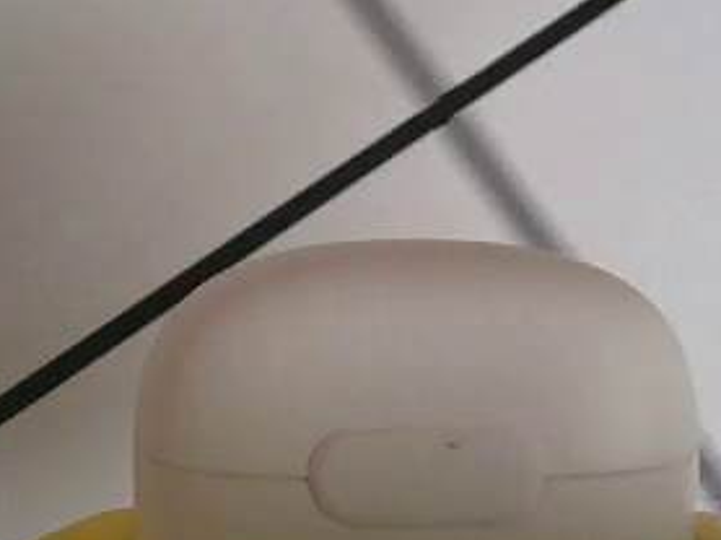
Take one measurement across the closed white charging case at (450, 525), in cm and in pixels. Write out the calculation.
Actual span ≈ 4.1 cm
Edge pixels: (138, 525), (691, 525)
Span in pixels = 691 − 138 = 553 px
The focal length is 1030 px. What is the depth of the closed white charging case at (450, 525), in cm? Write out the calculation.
Distance = focal length × actual span ÷ span in pixels = 1030 × 4.1 ÷ 553 = 7.6 cm
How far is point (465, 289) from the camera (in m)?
0.075
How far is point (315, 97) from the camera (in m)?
0.171
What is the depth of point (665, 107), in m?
0.178
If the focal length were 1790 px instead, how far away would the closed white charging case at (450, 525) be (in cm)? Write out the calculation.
Distance = focal length × actual span ÷ span in pixels = 1790 × 4.1 ÷ 553 = 13.3 cm
